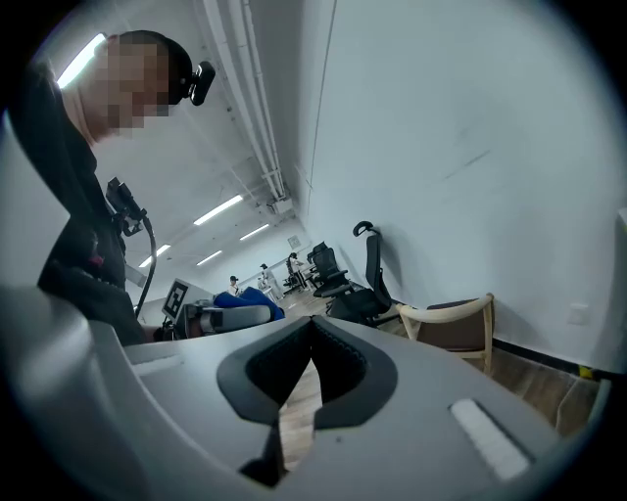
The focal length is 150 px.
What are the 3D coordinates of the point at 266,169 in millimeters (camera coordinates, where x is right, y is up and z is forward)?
(-824, 1313, 2333)

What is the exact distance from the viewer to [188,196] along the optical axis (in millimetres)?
2482

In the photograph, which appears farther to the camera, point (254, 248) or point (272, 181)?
point (254, 248)

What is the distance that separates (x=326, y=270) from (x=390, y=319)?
1.53 metres

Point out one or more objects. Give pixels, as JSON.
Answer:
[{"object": "chair", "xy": [453, 327]}]

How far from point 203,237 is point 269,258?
7.546 feet

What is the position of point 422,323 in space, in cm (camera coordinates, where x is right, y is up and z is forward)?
(62.9, -45.5, 69.1)

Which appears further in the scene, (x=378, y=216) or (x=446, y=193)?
(x=378, y=216)

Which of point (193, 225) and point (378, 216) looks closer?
point (378, 216)

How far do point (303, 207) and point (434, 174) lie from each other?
134.60 inches

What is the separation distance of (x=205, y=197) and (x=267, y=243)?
257.0cm

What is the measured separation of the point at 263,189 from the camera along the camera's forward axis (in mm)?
3793

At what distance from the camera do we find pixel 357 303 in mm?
1319

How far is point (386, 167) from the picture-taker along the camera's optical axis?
0.86m

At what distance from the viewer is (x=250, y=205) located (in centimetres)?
413.9

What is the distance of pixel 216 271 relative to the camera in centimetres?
469.0

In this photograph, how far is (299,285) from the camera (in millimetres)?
4841

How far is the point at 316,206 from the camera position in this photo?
108.31 inches
